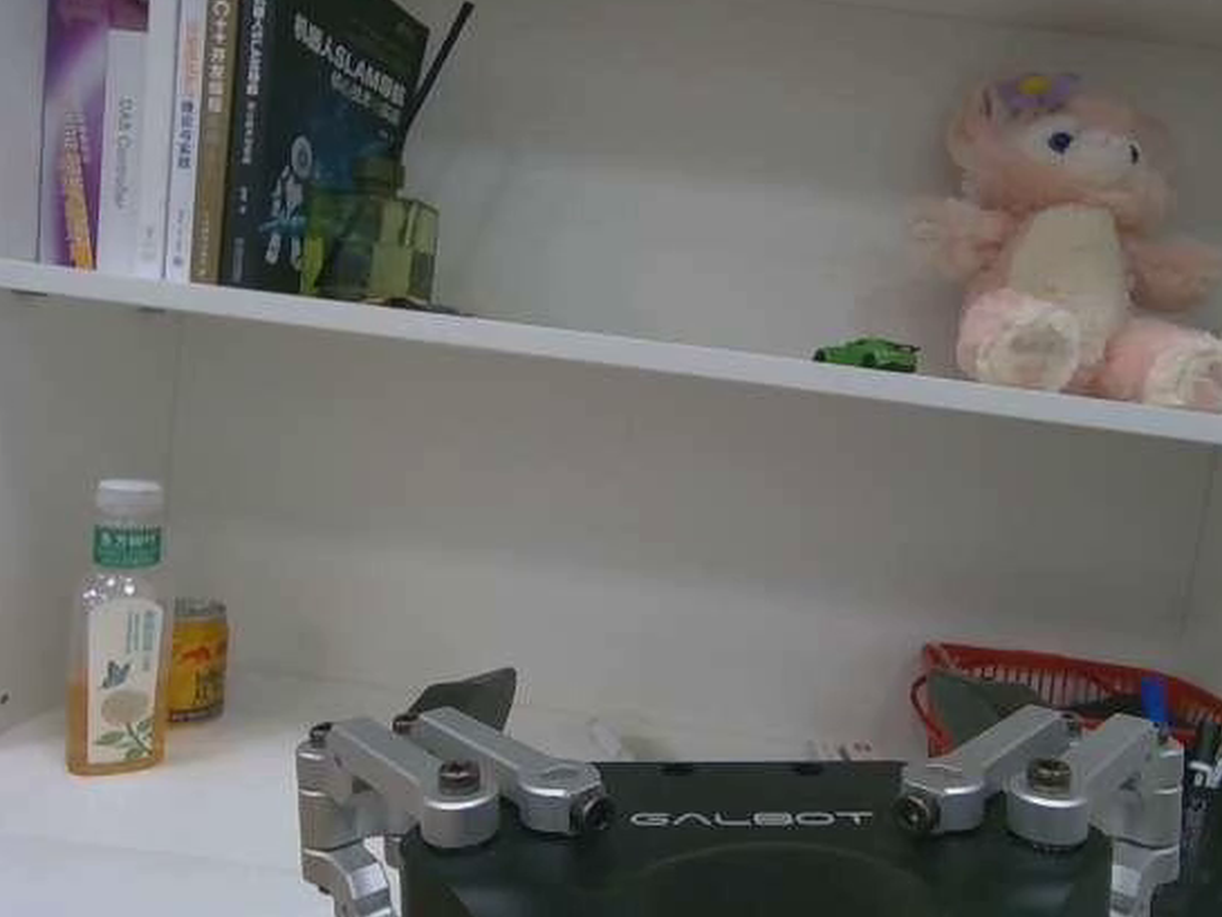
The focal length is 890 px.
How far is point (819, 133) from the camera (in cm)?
78.2
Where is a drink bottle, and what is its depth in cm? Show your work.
Pixel: (122, 622)
Edges: (114, 772), (129, 481)
Apparent size = sqrt((129 - 114)**2 + (772 - 481)**2) = 291 px
Actual size ~ 20.6 cm
Distance = focal length * actual size / apparent size = 890 * 20.6 / 291 = 63.0 cm
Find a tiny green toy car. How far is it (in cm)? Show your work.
Pixel: (868, 355)
Edges: (823, 346), (918, 359)
Apparent size = sqrt((918 - 823)**2 + (359 - 346)**2) = 96 px
Actual size ~ 7.2 cm
Distance = focal length * actual size / apparent size = 890 * 7.2 / 96 = 66.8 cm
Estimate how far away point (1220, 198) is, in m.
0.779
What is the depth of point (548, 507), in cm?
82.5
